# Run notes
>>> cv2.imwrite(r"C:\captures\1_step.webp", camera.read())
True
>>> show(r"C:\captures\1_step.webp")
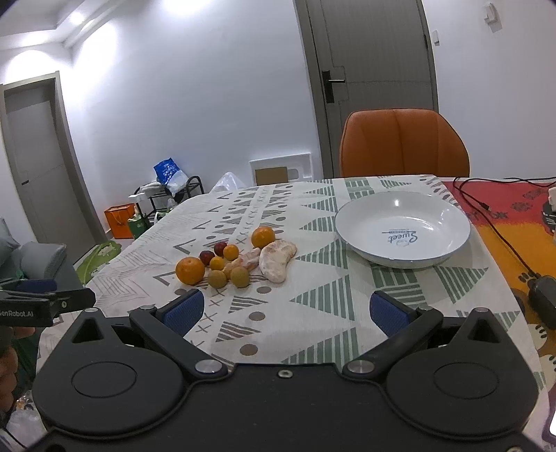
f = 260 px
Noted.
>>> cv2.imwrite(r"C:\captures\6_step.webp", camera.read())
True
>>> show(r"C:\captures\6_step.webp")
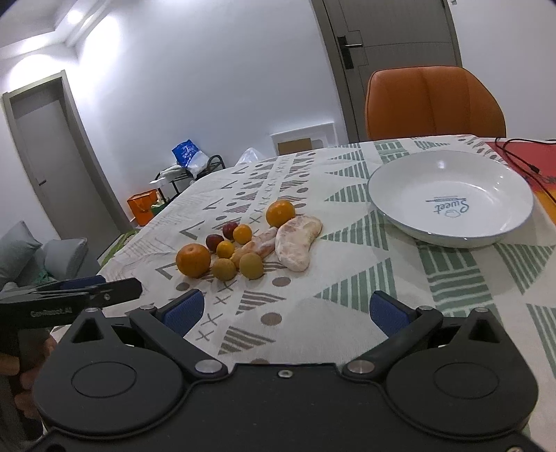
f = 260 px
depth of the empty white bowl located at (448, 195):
0.9 feet.
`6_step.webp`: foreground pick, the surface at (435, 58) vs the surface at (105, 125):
The surface at (435, 58).
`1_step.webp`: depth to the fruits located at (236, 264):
1.1 feet.
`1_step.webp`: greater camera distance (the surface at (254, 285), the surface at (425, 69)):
The surface at (425, 69).
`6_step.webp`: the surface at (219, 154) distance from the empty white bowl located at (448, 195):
6.3 feet.
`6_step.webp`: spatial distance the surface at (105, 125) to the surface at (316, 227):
9.0 feet.
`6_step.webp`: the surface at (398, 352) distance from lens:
0.2 feet.
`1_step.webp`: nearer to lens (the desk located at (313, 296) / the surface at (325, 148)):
The desk located at (313, 296).
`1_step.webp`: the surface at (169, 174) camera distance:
6.2 feet.
